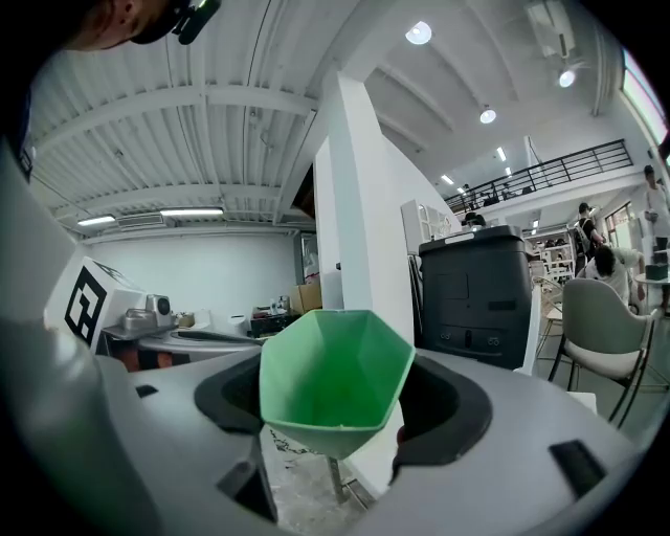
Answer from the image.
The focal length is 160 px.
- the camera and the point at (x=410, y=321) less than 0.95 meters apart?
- Yes
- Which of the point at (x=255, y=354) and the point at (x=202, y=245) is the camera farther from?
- Between the point at (x=255, y=354) and the point at (x=202, y=245), the one lying at greater depth is the point at (x=202, y=245).
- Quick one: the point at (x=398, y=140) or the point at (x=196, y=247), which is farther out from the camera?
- Of the point at (x=196, y=247) and the point at (x=398, y=140), the more distant from the viewpoint is the point at (x=398, y=140).
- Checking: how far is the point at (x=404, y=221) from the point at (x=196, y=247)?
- From the point at (x=404, y=221) to the point at (x=196, y=247) it is 4.48 meters.
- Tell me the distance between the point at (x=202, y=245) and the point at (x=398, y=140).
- From the point at (x=202, y=245) to the point at (x=398, y=140) it is 6.81 meters.
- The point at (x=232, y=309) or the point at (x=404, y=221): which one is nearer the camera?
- From the camera's viewpoint, the closer of the point at (x=232, y=309) and the point at (x=404, y=221) is the point at (x=404, y=221).
